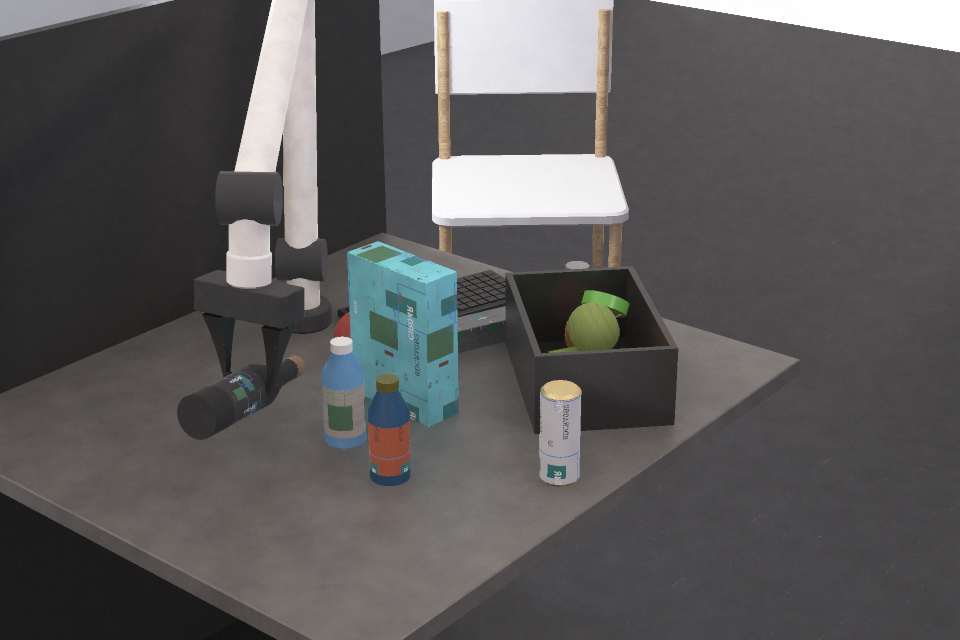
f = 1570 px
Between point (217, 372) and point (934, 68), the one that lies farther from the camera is point (934, 68).
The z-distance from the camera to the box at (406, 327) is 2.19 m.
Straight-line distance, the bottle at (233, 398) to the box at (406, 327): 0.29 m.
